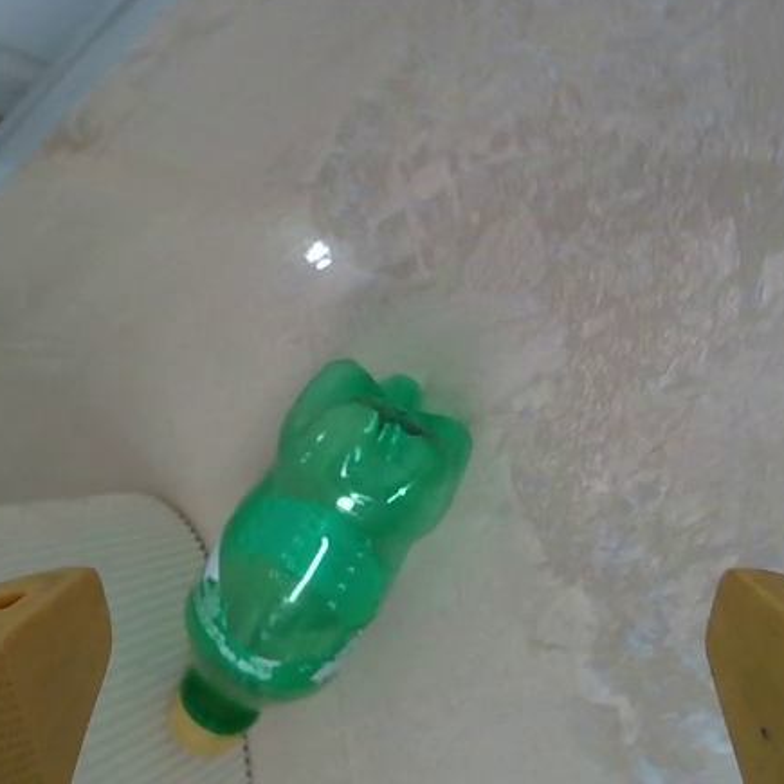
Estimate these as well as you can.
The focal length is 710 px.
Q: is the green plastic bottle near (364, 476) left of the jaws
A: yes
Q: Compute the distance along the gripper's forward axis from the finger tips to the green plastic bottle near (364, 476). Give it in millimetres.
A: 108
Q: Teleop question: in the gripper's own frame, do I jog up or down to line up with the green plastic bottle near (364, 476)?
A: down
